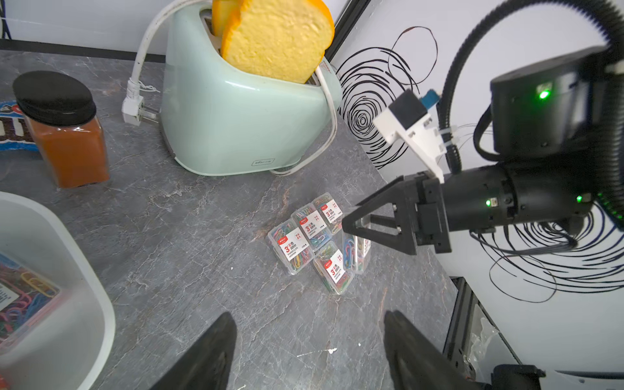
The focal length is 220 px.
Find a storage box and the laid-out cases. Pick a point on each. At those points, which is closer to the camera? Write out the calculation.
Storage box: at (101, 303), depth: about 16.3 cm
Laid-out cases: at (306, 235), depth: about 35.3 cm
Depths: 16.3 < 35.3
Answer: storage box
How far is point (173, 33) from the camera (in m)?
0.22
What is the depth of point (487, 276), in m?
0.57
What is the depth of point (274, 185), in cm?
39.4
